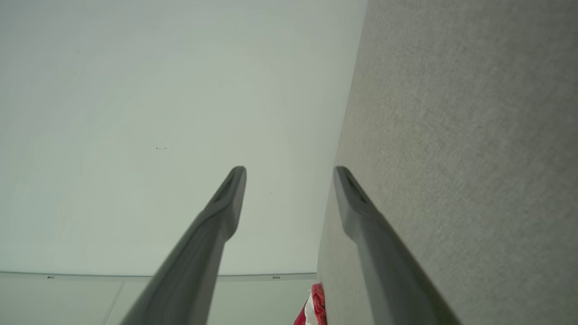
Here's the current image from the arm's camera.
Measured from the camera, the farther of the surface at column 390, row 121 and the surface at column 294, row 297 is the surface at column 294, row 297.
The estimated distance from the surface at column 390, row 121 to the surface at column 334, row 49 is 0.388 m.
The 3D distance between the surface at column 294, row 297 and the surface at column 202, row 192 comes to 0.736 m.
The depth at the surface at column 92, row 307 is 0.896 m.
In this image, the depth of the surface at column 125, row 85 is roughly 0.584 m.
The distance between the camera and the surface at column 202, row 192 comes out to 0.813 m.
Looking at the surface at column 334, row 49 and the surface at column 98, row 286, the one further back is the surface at column 98, row 286.
